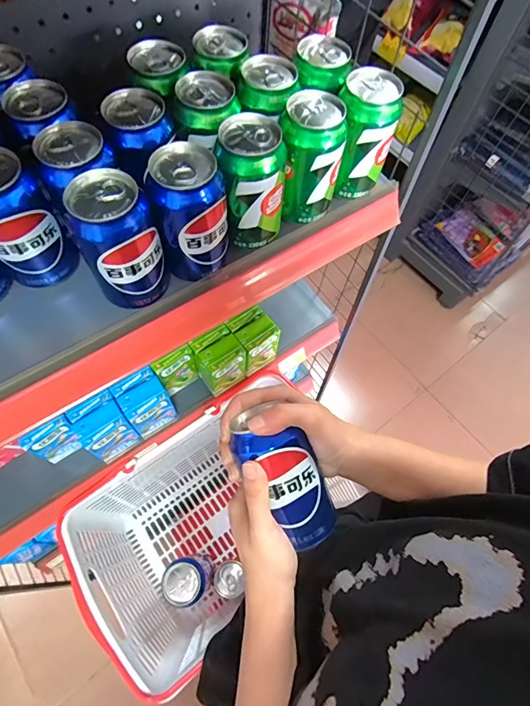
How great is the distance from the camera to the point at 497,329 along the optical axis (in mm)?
1648

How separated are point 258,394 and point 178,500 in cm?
58.3

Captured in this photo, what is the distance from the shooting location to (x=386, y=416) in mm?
1542

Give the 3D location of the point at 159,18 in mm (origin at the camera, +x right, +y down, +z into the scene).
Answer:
(-118, -374, 449)

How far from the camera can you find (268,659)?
0.947ft

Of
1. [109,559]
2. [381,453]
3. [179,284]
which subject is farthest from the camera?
[109,559]

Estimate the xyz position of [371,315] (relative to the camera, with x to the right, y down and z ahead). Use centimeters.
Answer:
(47.6, -16.5, 179.0)

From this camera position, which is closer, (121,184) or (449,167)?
(121,184)

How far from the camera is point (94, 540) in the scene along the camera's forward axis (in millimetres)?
695

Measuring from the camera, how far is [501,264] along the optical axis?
62.33 inches

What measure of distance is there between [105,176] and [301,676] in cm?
40.2

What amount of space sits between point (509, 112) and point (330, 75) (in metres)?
1.040

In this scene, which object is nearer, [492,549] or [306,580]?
[492,549]

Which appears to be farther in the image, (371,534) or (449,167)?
(449,167)

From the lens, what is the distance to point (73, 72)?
1.450ft

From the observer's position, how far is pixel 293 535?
0.321 metres

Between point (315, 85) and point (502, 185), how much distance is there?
1090 millimetres

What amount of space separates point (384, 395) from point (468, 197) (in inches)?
29.12

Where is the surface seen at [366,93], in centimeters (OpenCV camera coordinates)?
(9.5, -24.2, 37.6)

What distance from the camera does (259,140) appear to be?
335 mm

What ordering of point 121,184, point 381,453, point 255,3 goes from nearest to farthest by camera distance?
point 121,184
point 381,453
point 255,3

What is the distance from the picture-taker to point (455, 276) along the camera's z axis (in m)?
1.564

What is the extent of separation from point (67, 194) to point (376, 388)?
1.380 m
